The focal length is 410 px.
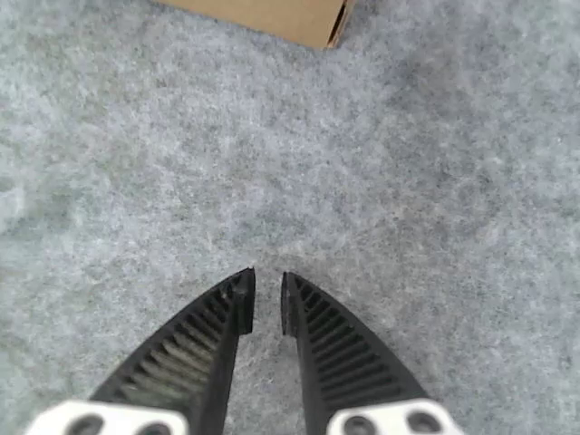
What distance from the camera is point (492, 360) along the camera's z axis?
0.471 ft

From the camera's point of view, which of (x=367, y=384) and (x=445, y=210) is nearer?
(x=367, y=384)

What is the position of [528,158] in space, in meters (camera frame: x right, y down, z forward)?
(0.085, -0.022, 0.151)

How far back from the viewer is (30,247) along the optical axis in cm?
13.2

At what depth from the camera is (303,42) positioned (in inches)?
5.68

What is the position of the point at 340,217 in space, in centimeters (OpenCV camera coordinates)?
(1.5, 0.0, 14.2)

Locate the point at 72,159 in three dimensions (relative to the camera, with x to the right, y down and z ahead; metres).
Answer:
(-0.075, -0.019, 0.136)

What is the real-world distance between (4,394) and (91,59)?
112mm

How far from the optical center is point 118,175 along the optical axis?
0.14 m

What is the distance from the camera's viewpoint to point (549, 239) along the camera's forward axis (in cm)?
14.9

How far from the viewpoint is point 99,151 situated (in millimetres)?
137

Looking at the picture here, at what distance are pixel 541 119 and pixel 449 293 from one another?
0.07 m

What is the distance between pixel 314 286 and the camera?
0.12 m

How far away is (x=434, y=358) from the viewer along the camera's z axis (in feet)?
0.46

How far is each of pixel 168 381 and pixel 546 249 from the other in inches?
5.32

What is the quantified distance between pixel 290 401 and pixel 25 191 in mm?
110

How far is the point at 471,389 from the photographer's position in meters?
0.14

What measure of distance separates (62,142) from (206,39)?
0.06 meters

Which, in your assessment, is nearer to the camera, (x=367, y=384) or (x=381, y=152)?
(x=367, y=384)

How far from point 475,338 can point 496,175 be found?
5.9cm

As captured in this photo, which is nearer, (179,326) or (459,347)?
(179,326)
